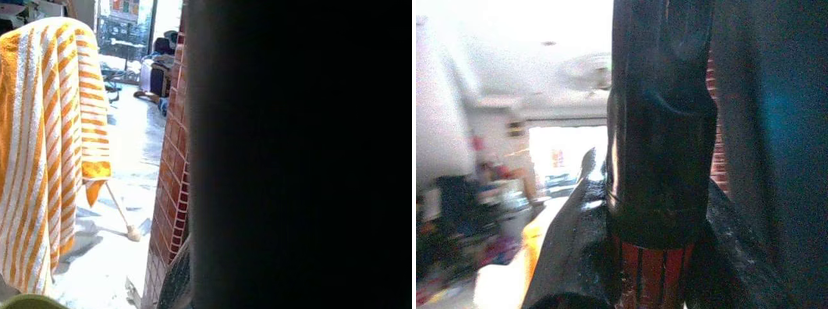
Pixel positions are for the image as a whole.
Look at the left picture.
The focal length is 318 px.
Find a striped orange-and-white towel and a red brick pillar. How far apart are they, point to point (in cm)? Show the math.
Striped orange-and-white towel: pixel (46, 141), depth ~ 87.3 cm
Red brick pillar: pixel (171, 156), depth ~ 60.4 cm
Gap in the image plane ~ 39.5 cm
Depth gap = 87.3 - 60.4 = 26.9 cm
Straight-line distance = sqrt(gap in the image plane**2 + depth gap**2) = sqrt(39.5**2 + 26.9**2) = 47.8 cm
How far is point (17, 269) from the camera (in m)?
0.940
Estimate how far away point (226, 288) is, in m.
0.066
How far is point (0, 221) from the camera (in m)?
0.918
